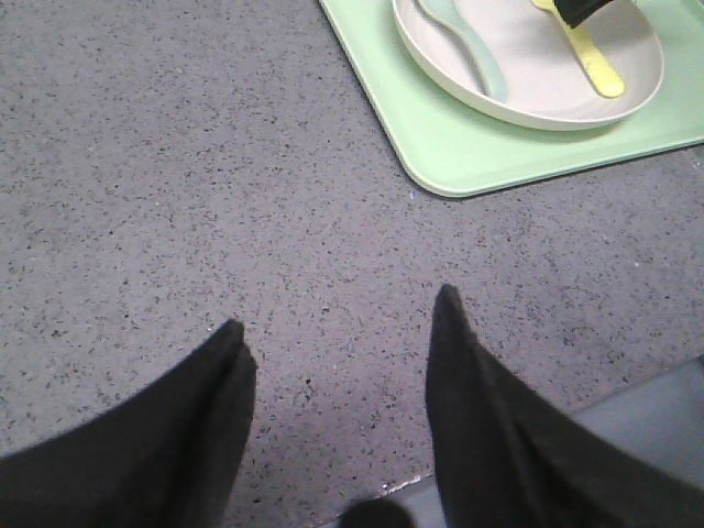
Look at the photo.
Question: Depth check: which is nearer the camera, the point at (262, 330) or the point at (131, 107)?
Answer: the point at (262, 330)

Question: How far back from the point at (391, 510) is the point at (447, 163) along the optical axis?
Answer: 11.3 inches

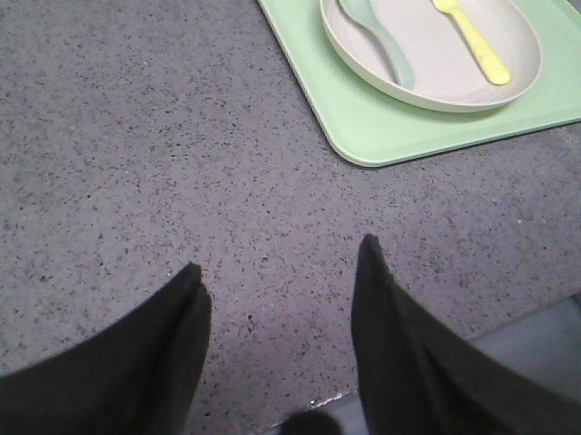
Question: Depth check: which is nearer the camera, the point at (231, 159) or the point at (347, 83)?
Answer: the point at (231, 159)

Question: How far back from the point at (471, 368) is the point at (77, 236) along the optical axis?
Answer: 8.5 inches

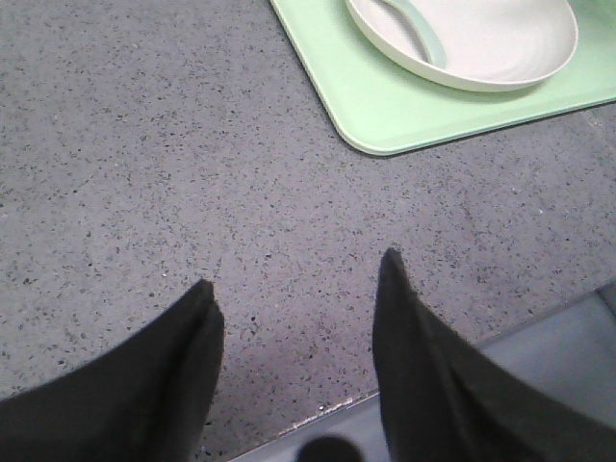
Question: Depth check: which is nearer the camera, the point at (386, 363) or the point at (202, 133)?
Answer: the point at (386, 363)

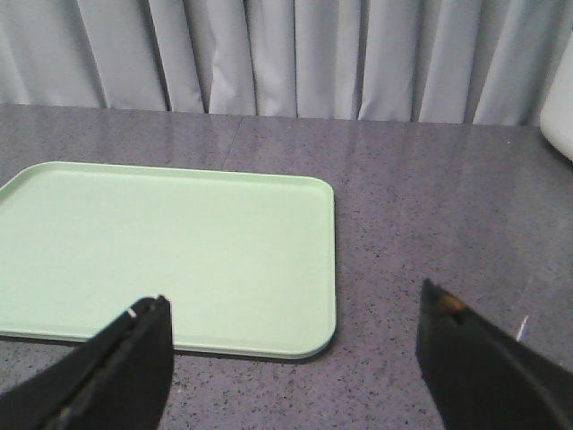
Question: Depth check: which is nearer the camera, the point at (101, 201) or the point at (468, 372)?
Answer: the point at (468, 372)

